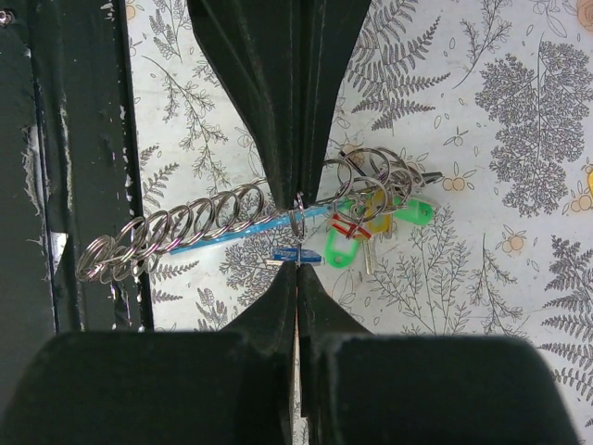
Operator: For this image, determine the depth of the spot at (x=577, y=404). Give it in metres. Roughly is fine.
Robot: Maybe 0.26m.
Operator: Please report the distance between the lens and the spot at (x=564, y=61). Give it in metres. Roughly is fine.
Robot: It's about 0.27m away.
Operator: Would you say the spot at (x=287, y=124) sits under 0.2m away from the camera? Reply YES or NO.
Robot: YES
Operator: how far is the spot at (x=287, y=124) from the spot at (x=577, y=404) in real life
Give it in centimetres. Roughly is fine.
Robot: 30cm or so.
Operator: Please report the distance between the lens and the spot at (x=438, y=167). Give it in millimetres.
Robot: The camera is 263mm from the spot at (x=438, y=167).
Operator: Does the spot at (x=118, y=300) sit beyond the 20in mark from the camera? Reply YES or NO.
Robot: NO
